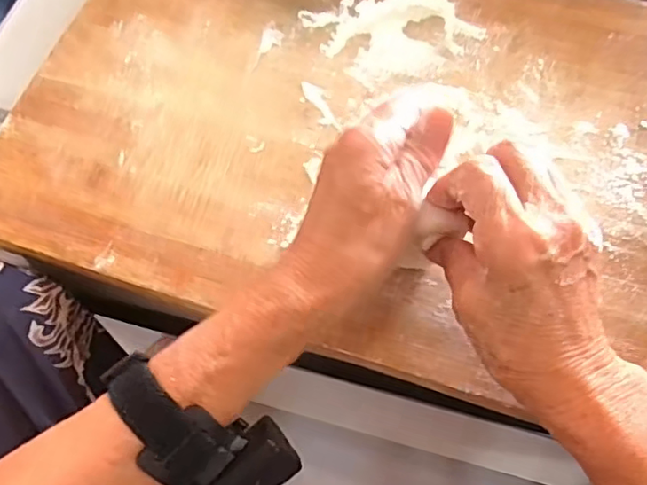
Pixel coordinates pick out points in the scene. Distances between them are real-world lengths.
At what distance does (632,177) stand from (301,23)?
0.827 feet

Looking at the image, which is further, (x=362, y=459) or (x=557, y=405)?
(x=362, y=459)

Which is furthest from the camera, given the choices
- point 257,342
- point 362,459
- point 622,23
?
point 362,459

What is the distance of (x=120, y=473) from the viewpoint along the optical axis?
9.59 inches

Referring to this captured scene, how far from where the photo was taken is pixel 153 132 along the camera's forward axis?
41.5 centimetres

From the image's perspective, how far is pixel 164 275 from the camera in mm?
360

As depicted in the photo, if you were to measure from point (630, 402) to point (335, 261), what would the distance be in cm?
14.6

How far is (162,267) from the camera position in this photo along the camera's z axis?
0.36 meters

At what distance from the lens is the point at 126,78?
43.9 centimetres

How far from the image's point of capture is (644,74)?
0.39m

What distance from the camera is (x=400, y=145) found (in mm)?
286

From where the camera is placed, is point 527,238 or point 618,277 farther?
point 618,277

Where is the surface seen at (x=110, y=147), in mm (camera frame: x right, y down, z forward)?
(-141, -61, 414)

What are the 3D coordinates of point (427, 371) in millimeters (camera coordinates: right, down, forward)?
(58, 72, 311)

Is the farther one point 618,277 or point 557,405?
point 618,277

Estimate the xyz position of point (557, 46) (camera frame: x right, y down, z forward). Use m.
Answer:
(0.161, -0.132, 0.406)

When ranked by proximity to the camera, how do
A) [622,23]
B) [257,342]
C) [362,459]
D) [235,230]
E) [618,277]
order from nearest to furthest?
[257,342] → [618,277] → [235,230] → [622,23] → [362,459]

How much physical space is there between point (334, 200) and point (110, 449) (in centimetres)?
14.5

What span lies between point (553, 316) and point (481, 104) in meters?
0.20

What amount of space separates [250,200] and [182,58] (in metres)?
0.13

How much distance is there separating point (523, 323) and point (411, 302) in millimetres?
96

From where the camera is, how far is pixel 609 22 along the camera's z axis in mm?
409

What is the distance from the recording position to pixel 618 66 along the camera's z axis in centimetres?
39.2
